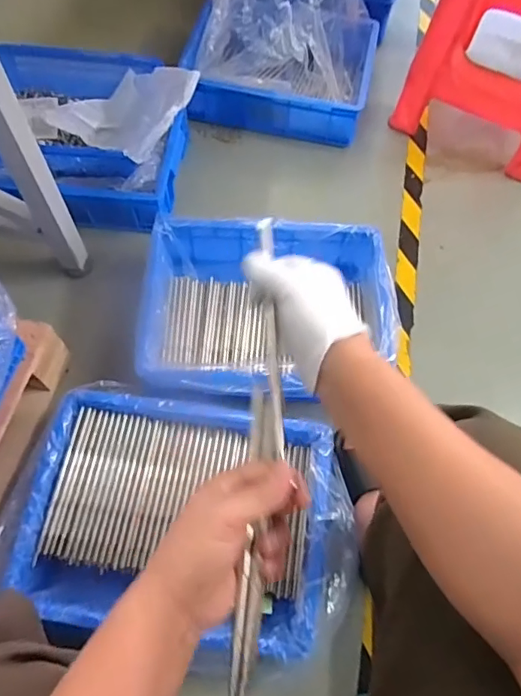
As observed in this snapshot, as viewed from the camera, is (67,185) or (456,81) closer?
(67,185)

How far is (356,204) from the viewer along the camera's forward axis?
3.653 ft

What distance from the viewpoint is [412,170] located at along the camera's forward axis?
3.940 feet

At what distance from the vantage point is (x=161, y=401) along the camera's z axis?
80.4 centimetres

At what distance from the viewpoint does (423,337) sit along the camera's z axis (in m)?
1.204

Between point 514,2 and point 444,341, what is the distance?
90.7cm

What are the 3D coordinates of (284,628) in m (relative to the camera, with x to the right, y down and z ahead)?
(0.030, 0.360, 0.670)

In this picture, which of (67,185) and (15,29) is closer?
(67,185)

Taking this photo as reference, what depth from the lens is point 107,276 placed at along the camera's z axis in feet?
3.414

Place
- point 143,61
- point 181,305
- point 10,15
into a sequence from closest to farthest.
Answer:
point 181,305 < point 143,61 < point 10,15

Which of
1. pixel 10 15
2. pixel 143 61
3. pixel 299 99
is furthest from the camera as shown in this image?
pixel 10 15

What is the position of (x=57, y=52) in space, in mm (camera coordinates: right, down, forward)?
(-415, -604, 1066)

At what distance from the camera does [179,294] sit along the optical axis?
37.50 inches

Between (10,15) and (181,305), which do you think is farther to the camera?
(10,15)

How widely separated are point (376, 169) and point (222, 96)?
38.1 centimetres

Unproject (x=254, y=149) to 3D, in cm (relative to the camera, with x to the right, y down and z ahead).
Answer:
(-1.3, -45.5, 119.6)

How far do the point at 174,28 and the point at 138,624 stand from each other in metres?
1.407

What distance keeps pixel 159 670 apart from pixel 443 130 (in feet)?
4.241

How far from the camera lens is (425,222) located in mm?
1135

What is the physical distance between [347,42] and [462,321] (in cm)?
73.6

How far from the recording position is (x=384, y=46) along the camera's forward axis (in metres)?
1.455

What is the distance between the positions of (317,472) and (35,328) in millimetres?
502

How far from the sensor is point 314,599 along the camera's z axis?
2.232 feet
